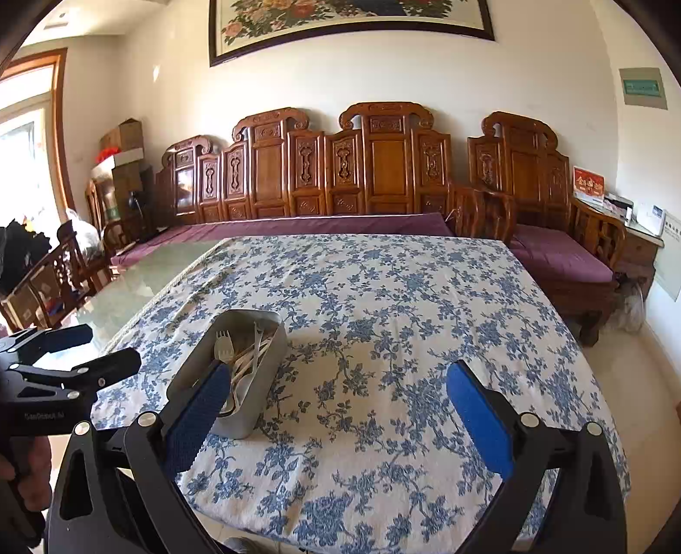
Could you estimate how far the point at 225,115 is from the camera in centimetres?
143.5

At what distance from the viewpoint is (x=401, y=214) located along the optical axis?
1.415 meters

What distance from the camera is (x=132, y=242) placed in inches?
57.22

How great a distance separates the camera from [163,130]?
1.528 metres

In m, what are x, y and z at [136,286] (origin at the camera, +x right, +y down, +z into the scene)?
(-0.658, 0.021, 0.676)

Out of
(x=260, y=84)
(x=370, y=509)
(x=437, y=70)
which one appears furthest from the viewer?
(x=260, y=84)

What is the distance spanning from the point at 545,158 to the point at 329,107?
1.309 meters

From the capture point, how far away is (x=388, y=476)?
228mm

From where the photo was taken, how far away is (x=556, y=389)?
27.9cm

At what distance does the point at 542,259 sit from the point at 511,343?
0.675m

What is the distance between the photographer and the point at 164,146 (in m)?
1.591

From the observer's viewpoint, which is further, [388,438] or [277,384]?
[277,384]

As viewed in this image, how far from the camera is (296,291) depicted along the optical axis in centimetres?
57.0

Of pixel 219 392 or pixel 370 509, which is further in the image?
pixel 370 509

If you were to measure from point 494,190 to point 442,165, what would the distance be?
0.322m

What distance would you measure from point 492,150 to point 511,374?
4.446ft

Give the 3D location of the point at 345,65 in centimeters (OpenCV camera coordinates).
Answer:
(3.3, -123.0, 119.3)

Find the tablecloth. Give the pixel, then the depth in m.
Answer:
(395, 292), 0.549 m
